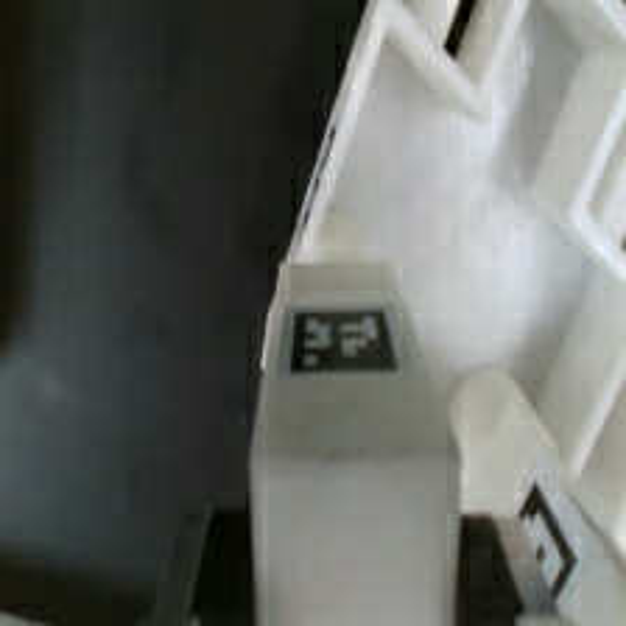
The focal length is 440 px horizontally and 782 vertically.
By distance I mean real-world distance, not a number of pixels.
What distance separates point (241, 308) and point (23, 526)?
100 millimetres

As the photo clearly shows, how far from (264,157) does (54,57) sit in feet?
0.229

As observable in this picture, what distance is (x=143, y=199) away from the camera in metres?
0.153

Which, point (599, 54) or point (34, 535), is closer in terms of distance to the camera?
point (599, 54)

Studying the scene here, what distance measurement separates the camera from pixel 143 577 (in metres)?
0.179

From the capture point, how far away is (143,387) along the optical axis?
0.541 feet

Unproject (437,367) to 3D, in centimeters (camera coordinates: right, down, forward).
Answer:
(4.5, 1.3, 16.6)

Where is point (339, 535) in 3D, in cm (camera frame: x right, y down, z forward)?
(0.3, 1.9, 6.4)

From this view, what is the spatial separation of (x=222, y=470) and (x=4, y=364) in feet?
0.268

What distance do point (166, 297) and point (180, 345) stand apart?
1.1cm

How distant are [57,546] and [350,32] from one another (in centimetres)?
15.7

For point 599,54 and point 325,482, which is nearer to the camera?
point 325,482

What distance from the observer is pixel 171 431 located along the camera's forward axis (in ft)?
0.553

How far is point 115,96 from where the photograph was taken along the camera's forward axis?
0.147 m

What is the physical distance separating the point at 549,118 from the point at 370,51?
0.238ft

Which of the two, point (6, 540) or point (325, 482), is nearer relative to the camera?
point (325, 482)

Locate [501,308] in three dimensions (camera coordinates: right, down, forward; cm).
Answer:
(6.8, 0.0, 16.3)

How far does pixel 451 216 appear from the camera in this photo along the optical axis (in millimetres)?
156

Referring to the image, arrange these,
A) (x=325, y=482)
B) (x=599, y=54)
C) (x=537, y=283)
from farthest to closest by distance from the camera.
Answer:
(x=537, y=283) > (x=599, y=54) > (x=325, y=482)

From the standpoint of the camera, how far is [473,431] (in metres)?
0.153

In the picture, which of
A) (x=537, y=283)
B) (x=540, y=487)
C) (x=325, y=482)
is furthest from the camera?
(x=537, y=283)

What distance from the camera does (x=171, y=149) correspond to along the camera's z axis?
0.494 feet

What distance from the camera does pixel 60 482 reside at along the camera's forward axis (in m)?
0.170
